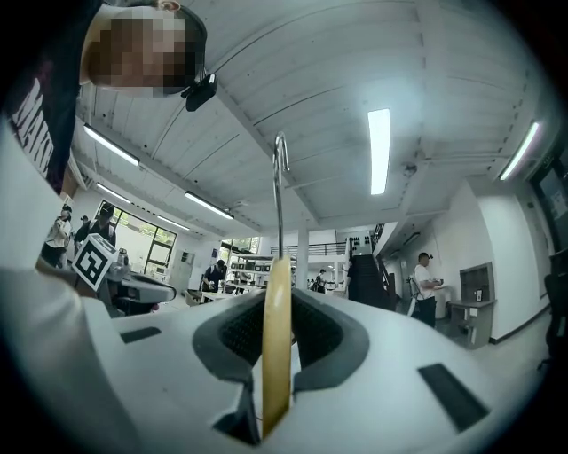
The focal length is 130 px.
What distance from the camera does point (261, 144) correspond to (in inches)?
56.88

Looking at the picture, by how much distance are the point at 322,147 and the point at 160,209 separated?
4.518 m

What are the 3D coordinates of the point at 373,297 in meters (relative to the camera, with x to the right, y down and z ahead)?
(3.252, 2.631, 3.997)

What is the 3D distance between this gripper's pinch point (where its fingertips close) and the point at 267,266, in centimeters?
324.4

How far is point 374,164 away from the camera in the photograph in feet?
3.957

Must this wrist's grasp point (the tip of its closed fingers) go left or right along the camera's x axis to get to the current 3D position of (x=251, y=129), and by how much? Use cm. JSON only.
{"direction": "left", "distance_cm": 35.5}

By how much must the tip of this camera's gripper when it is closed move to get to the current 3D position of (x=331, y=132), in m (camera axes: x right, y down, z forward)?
(0.563, -1.134, 1.225)

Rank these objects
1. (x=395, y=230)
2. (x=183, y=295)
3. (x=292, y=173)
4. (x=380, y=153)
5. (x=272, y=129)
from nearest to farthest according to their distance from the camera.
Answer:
(x=380, y=153)
(x=272, y=129)
(x=292, y=173)
(x=395, y=230)
(x=183, y=295)

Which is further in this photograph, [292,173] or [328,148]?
[292,173]

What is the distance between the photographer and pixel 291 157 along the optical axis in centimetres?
174.7

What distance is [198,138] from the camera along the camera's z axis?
147.8cm

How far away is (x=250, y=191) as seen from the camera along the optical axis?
8.506 feet

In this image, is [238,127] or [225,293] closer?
[238,127]

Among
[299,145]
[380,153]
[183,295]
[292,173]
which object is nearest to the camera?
[380,153]

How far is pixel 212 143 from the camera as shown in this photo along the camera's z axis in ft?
5.127

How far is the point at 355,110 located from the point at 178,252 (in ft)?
21.897

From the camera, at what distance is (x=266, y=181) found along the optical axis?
226.9 centimetres

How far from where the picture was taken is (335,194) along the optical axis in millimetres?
2404

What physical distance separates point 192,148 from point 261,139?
1122mm

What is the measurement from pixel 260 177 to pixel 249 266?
2352mm

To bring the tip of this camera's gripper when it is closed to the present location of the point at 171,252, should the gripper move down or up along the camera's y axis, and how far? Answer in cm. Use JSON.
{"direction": "down", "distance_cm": 111.8}

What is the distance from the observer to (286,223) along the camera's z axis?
12.481 ft

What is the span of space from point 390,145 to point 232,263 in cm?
437.4

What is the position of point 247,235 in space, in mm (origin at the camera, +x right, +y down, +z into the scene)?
(-1264, 354, 4543)

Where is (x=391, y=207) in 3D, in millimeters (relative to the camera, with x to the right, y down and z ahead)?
(2415, -387, 2510)

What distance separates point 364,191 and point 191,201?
3.981m

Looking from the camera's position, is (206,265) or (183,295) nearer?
(183,295)
